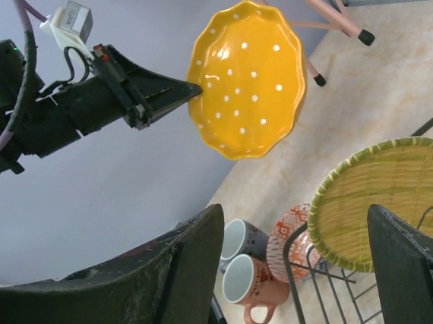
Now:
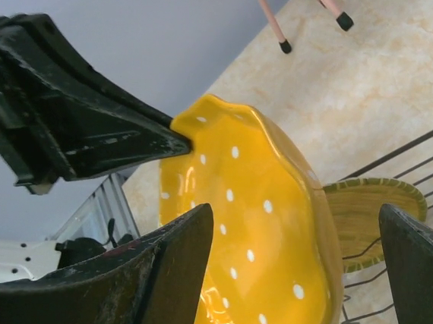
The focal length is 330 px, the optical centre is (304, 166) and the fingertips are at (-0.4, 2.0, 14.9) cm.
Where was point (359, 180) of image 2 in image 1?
[391, 141]
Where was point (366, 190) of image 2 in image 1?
[403, 156]
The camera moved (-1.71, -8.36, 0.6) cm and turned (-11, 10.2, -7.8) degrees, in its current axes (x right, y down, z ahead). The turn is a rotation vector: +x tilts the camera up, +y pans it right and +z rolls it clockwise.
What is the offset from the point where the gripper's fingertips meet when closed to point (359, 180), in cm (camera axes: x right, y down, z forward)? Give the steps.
Same point in image 1: (391, 141)
Lens distortion: small
With the camera's turn undone = (391, 141) rotated by (11, -10.2, 7.8) degrees = (339, 86)
Shift in y = 86 - 180 = -94 px
Pixels from centre = 86 - 166 = -80 px
Depth = (focal length * move down - pixels from centre * move ahead) / shift = (330 * (-8.36) - (-80) * 0.6) / (-94) = (-2758.8 - (-48)) / (-94) = -2710.8 / (-94) = 28.8 cm
Right of the camera = (x - centre x) * depth / focal length = (359 - 304) * 28.8 / 330 = 4.8 cm
Down from the camera = (y - centre y) * depth / focal length = (180 - 166) * 28.8 / 330 = 1.2 cm
From the fingertips = (right, down, depth) - fingertips = (4.8, 1.2, 28.8) - (-0.4, 2.0, 14.9) = (5.2, -0.8, 13.9) cm
Between the fingers? no
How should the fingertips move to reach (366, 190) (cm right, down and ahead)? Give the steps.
Same point in image 1: (403, 156)
Lens distortion: small
With the camera's turn undone = (403, 156) rotated by (11, -10.2, 7.8) degrees = (348, 103)
Shift in y = 103 - 190 = -87 px
Pixels from centre = 103 - 166 = -63 px
Depth = (focal length * move down - pixels from centre * move ahead) / shift = (330 * (-8.36) - (-63) * 0.6) / (-87) = (-2758.8 - (-37.8)) / (-87) = -2721 / (-87) = 31.3 cm
Right of the camera = (x - centre x) * depth / focal length = (366 - 304) * 31.3 / 330 = 5.9 cm
Down from the camera = (y - centre y) * depth / focal length = (190 - 166) * 31.3 / 330 = 2.3 cm
From the fingertips = (right, down, depth) - fingertips = (5.9, 2.3, 31.3) - (-0.4, 2.0, 14.9) = (6.3, 0.3, 16.4) cm
Between the fingers? no
